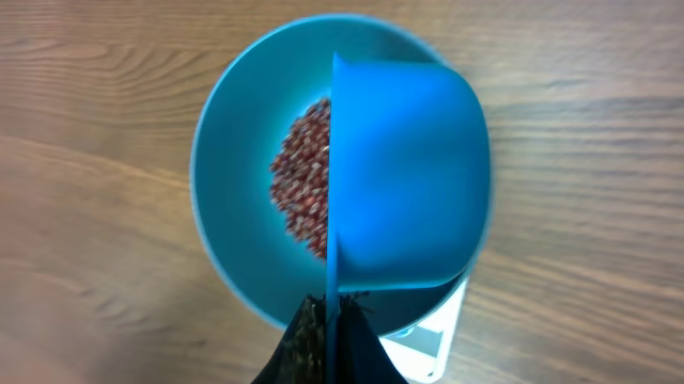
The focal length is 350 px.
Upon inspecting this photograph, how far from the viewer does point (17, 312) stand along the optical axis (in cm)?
47.2

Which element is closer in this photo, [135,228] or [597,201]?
[597,201]

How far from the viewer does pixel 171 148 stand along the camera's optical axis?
0.345 m

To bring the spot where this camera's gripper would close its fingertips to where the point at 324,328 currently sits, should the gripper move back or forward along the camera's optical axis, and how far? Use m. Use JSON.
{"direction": "back", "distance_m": 0.020}

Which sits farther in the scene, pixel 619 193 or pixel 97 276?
pixel 97 276

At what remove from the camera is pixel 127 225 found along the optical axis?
377mm

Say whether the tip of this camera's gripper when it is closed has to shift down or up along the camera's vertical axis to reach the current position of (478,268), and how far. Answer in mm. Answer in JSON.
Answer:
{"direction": "down", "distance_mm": 21}

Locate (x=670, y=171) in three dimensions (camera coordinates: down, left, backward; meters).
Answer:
(-0.011, -0.197, -0.204)

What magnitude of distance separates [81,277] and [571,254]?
50.4 centimetres

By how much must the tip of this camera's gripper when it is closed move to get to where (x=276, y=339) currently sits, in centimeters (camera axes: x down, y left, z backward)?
(10.2, 5.7, -22.1)

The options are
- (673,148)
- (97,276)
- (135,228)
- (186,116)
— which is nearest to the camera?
(673,148)

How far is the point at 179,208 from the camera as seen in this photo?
0.347 m

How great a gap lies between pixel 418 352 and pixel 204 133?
0.687ft

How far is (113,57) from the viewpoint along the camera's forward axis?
0.367m

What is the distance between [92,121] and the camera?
0.386 m

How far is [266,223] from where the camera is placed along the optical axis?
24.5 centimetres

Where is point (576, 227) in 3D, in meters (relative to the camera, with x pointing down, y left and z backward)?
(0.024, -0.154, -0.223)

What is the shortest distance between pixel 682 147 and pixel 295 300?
245 mm

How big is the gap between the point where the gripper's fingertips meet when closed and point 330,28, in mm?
141

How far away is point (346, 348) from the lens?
0.219 ft

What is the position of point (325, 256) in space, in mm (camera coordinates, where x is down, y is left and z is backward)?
(46, 9, -238)

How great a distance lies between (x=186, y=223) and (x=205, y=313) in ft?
0.301

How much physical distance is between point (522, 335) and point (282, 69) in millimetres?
239

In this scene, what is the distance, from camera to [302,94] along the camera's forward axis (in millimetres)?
232

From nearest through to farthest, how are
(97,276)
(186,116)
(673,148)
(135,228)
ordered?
(673,148) → (186,116) → (135,228) → (97,276)

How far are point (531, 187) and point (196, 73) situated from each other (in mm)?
303
